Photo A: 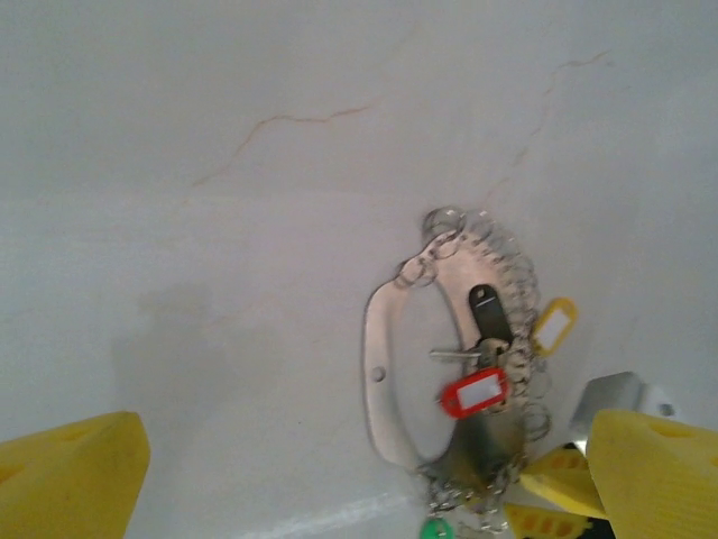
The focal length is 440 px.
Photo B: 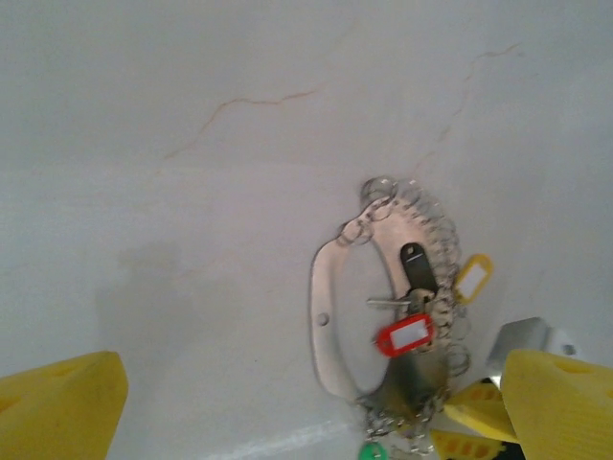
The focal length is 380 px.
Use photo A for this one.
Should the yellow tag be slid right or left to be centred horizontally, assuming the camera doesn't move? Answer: left
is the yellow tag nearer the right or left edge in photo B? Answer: right
